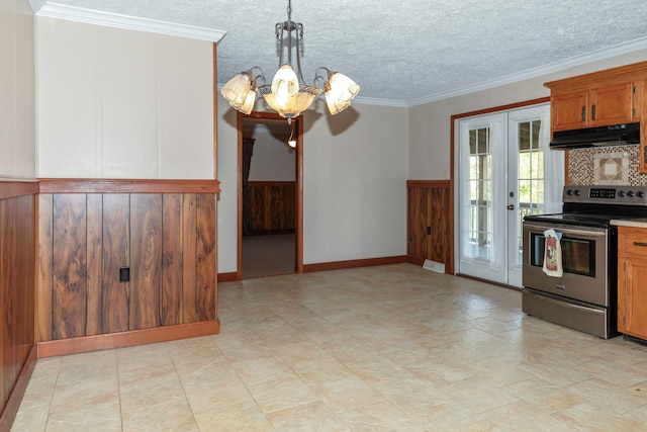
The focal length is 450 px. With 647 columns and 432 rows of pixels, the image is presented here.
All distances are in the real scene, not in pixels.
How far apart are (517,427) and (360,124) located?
4.88 meters

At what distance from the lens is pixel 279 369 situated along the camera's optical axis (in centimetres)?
295

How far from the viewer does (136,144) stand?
342 cm

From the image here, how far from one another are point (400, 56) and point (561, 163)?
6.55 feet

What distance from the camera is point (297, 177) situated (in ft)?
20.1

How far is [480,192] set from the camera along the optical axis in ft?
18.6

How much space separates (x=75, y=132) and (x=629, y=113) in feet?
14.1

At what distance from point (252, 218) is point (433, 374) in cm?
860

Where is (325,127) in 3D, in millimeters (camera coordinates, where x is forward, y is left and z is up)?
(6238, -21, 1213)

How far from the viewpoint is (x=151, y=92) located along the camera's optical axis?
345 cm

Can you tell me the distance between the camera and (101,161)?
10.9 ft

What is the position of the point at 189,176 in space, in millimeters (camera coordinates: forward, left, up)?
(3594, 1064, 313)

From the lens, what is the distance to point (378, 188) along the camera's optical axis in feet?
21.9

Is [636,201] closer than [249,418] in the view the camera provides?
No

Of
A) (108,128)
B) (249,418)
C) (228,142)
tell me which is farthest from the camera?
(228,142)

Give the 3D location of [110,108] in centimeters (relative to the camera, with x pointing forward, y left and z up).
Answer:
(333, 157, 79)

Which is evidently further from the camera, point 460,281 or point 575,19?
point 460,281

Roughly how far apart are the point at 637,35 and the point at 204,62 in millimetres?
3577

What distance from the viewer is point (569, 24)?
3.50m

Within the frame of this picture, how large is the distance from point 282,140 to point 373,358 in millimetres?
8557

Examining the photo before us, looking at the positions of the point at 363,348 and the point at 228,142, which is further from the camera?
the point at 228,142

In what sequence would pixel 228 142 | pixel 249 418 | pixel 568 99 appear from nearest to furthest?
pixel 249 418, pixel 568 99, pixel 228 142

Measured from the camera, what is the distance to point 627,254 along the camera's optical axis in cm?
341
